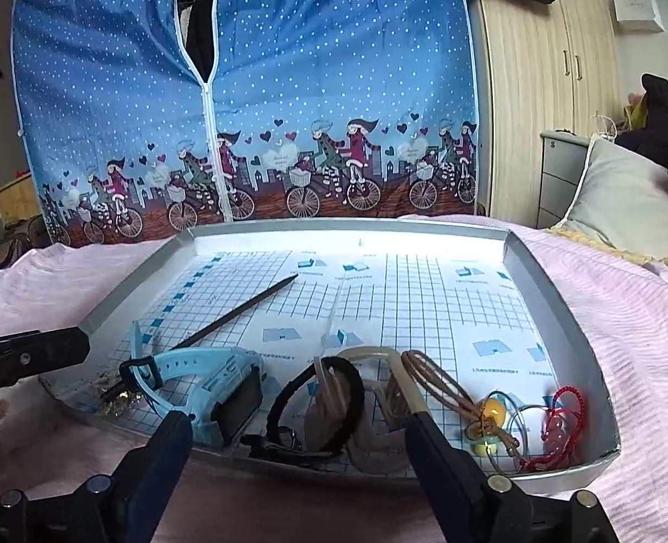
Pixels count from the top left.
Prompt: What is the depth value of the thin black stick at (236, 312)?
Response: approx. 23.4 cm

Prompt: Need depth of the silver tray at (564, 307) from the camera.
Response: approx. 19.1 cm

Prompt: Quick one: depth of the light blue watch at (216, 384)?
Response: approx. 13.8 cm

